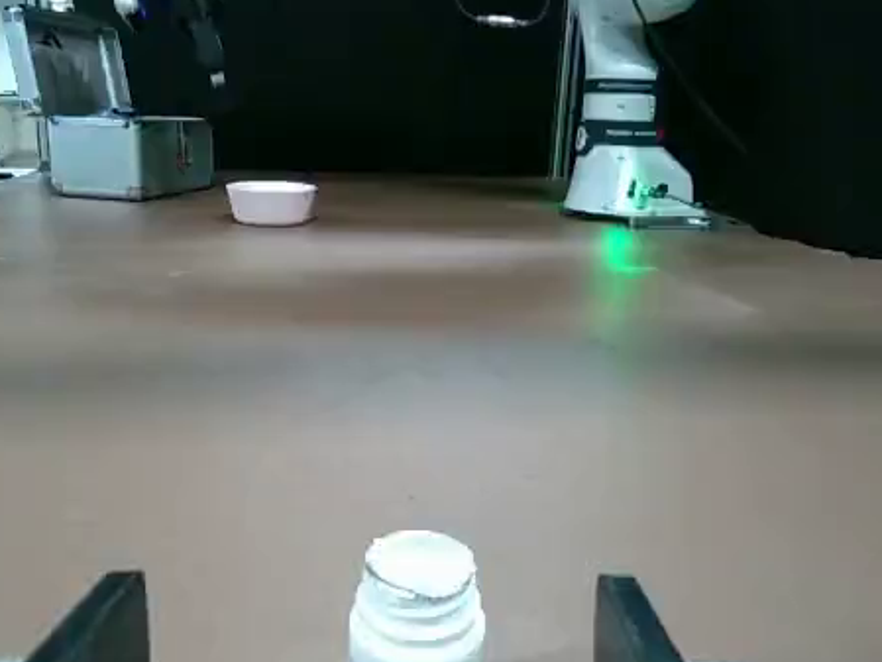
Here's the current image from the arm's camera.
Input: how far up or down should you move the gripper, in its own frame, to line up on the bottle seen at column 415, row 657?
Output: down: 2.5 cm
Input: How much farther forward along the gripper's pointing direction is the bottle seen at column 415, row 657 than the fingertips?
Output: 1.6 cm
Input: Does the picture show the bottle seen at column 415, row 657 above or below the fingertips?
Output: below
